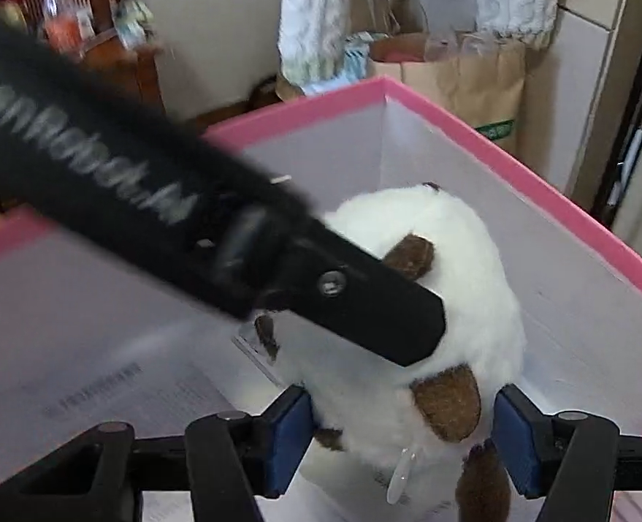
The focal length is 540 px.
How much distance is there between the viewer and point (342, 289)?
10.0cm

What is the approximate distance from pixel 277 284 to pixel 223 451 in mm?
29

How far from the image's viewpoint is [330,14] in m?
0.838

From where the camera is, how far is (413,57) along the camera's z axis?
3.413 ft

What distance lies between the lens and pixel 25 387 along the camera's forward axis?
0.252m

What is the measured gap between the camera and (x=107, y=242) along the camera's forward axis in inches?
2.73

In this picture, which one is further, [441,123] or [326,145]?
[326,145]

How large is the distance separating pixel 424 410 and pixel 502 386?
0.023 meters

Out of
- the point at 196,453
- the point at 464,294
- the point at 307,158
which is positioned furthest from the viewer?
the point at 307,158

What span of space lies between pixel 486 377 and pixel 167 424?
0.591 feet

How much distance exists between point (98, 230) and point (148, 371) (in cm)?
22.4

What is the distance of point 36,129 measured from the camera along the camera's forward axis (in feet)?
0.195

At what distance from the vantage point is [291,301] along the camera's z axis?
0.301 feet

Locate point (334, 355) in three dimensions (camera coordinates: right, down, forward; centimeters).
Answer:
(0.3, 2.3, 13.4)

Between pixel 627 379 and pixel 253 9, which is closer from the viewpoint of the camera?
pixel 627 379

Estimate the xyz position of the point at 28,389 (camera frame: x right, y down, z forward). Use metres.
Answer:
(-0.157, 0.066, 0.254)

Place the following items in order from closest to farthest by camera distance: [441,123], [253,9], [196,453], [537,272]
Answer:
[196,453] < [537,272] < [441,123] < [253,9]

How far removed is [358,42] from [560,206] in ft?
3.191

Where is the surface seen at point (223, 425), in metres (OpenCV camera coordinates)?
(-0.018, 0.030, 0.097)

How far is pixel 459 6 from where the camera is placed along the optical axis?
123.2 cm

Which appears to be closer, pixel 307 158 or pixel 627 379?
pixel 627 379

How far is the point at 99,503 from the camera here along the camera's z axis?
6.6 centimetres

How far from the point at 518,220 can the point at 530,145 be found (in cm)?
113.3
